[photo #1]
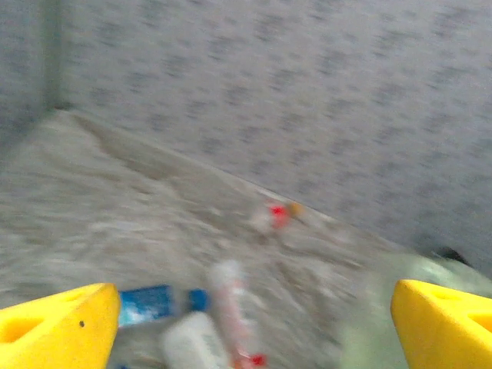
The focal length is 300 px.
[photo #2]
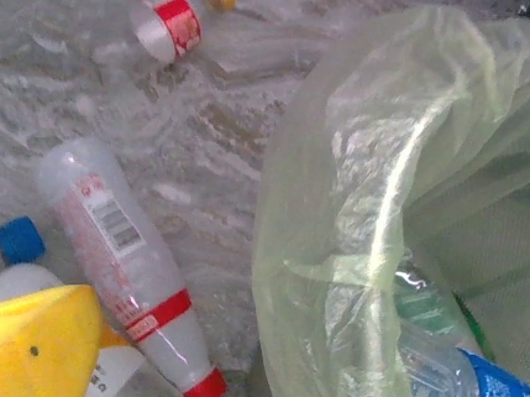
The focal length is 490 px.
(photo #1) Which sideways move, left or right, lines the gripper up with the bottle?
left

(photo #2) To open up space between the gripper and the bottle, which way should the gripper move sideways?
right

